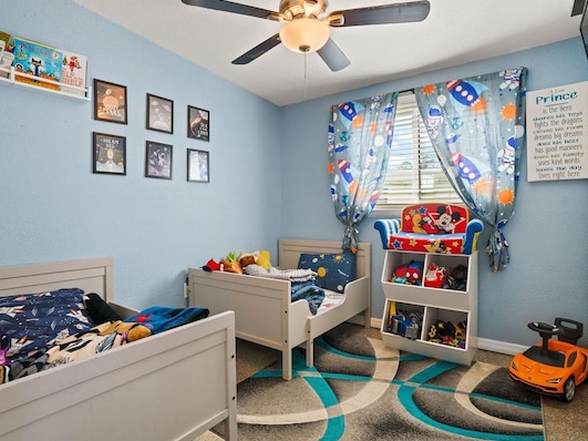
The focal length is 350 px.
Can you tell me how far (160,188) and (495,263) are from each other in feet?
8.67

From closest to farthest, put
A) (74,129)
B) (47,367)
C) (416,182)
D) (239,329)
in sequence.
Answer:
(47,367) → (74,129) → (239,329) → (416,182)

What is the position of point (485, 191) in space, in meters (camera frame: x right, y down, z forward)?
(1.48, -0.23, 2.77)

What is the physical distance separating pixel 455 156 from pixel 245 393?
2369 millimetres

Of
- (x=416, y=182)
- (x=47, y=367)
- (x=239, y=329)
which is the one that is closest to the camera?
(x=47, y=367)

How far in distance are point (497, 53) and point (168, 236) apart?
9.55 feet

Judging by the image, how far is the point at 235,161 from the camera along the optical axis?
3.38 metres

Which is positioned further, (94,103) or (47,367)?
(94,103)

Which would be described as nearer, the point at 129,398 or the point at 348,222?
the point at 129,398

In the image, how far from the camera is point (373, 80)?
326 cm

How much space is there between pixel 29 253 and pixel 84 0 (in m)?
1.55

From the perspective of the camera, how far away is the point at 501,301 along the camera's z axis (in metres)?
2.80

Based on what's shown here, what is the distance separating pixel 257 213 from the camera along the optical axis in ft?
12.0

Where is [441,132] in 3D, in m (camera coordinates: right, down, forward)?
(1.22, -0.73, 2.95)

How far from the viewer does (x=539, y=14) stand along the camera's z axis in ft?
7.31

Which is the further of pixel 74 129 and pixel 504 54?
pixel 504 54

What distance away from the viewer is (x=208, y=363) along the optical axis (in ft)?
4.91

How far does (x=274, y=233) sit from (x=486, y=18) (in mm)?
2589

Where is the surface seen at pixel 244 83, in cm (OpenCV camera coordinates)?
(-47, -129, 335)

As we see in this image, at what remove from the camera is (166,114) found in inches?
108

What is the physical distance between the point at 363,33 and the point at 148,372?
240 centimetres

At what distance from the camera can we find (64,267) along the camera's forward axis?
6.92ft

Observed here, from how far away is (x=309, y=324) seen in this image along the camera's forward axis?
8.20 ft
